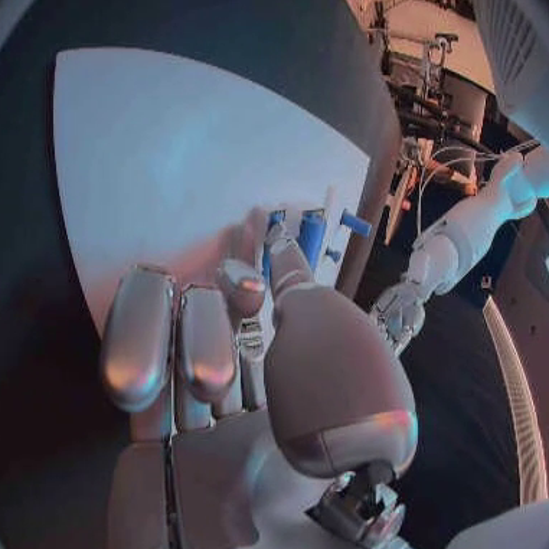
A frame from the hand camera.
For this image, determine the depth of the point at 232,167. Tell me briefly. About 11.0 centimetres from the camera.
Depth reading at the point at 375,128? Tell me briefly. Roughly 28.9 centimetres.
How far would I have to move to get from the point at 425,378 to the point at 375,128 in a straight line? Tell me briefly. Approximately 130.8 centimetres.
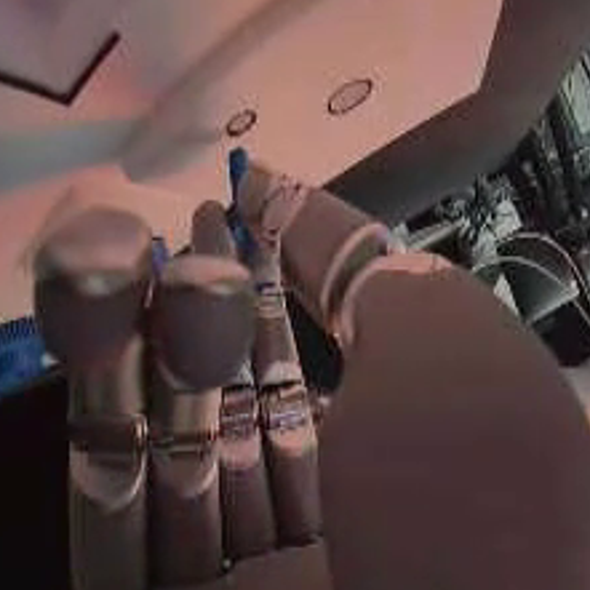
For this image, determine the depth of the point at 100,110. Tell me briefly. About 9.5 centimetres from the camera.
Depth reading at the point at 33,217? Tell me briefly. Roughly 11.5 centimetres.
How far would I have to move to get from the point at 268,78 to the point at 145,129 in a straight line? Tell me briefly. Approximately 4.5 centimetres.
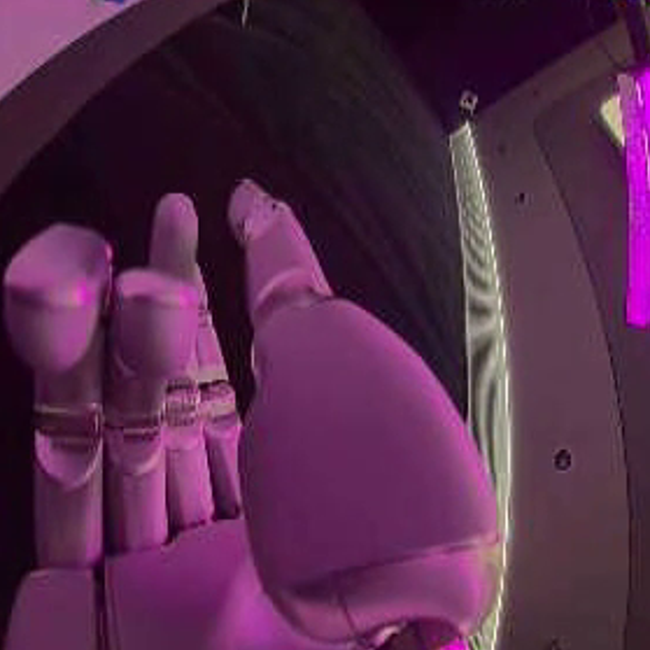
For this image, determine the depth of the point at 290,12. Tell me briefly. About 125.6 centimetres from the camera.
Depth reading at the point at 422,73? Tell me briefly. Roughly 239.1 centimetres.
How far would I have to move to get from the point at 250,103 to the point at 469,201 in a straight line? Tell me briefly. Approximately 194.1 centimetres.
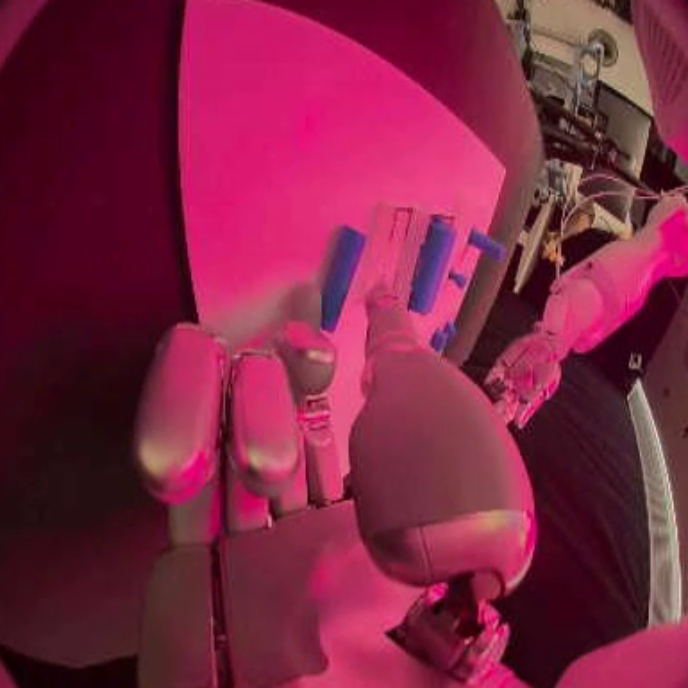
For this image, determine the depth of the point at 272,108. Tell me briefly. About 7.8 centimetres from the camera.
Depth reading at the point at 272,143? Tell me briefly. Roughly 8.5 centimetres.
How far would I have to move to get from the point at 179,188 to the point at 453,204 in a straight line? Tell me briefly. Approximately 22.3 centimetres.
